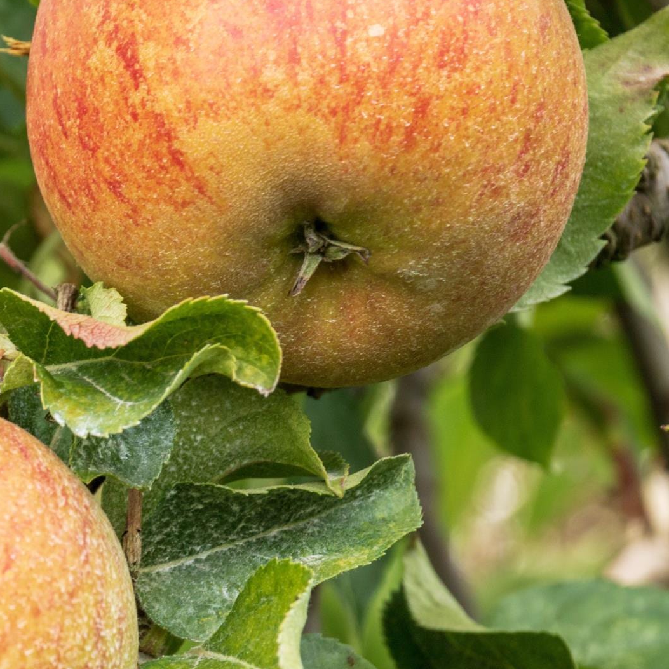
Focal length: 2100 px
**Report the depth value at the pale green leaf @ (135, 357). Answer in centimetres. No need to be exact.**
Roughly 27 centimetres

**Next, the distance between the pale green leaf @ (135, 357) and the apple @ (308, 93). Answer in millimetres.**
Roughly 40 millimetres

